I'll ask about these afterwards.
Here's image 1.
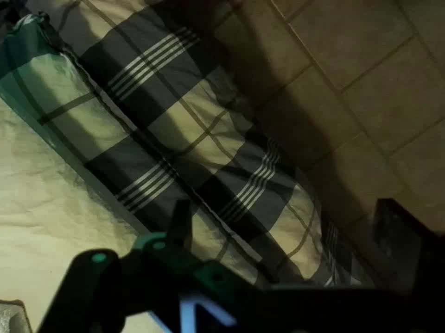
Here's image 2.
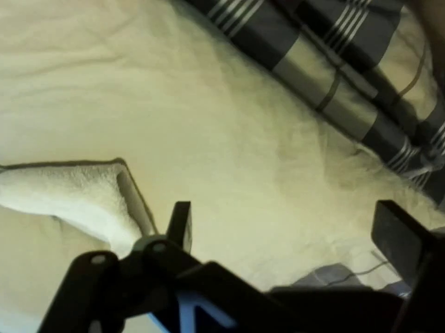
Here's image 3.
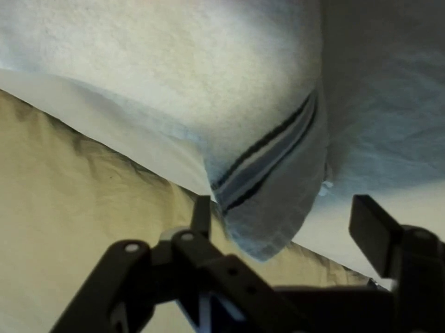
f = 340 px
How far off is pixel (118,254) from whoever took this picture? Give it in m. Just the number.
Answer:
0.11
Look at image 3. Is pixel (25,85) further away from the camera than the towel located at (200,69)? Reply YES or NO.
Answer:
YES
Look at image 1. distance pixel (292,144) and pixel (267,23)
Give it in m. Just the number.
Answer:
0.44
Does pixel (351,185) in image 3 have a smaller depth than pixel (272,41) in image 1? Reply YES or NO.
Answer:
YES
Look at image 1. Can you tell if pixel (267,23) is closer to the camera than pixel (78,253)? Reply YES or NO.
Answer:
NO
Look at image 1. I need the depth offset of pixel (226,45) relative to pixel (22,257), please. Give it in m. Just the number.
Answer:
0.75
